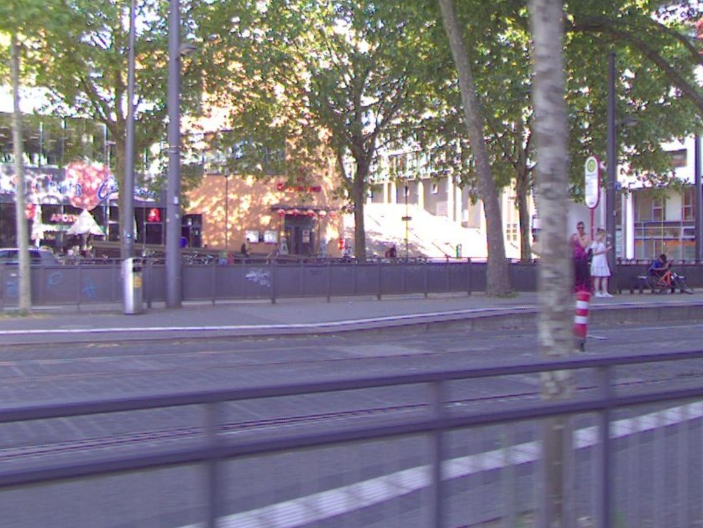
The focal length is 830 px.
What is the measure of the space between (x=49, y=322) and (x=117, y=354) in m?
3.20

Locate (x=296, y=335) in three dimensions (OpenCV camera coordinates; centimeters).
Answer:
(-85, 106, 1282)

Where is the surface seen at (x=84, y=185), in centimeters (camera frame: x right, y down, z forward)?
(-1927, -545, 5895)

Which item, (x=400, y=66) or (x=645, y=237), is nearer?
(x=400, y=66)

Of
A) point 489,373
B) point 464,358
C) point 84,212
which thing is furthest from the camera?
point 84,212

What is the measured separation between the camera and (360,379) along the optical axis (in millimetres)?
8782

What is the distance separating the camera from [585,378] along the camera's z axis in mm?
9103

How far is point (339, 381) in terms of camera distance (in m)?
8.67

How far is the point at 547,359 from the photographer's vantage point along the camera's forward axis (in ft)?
11.3

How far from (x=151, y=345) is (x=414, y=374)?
427 cm

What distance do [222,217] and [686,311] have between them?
45637mm

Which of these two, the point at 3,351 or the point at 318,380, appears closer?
the point at 318,380

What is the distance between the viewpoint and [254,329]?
13.0 meters

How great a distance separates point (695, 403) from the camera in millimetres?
6959

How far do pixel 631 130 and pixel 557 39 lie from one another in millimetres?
39698

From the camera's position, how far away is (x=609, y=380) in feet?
29.3

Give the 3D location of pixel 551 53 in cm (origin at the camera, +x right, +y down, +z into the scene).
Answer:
(83, -84, 343)

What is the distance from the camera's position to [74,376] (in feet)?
28.5

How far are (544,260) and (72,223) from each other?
55947 millimetres

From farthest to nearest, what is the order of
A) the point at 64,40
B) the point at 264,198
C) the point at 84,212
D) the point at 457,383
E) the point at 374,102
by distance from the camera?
the point at 264,198
the point at 84,212
the point at 374,102
the point at 64,40
the point at 457,383

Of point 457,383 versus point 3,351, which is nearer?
point 457,383

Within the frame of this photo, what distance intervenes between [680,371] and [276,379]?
4.72 metres

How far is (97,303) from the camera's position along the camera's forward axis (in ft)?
53.1
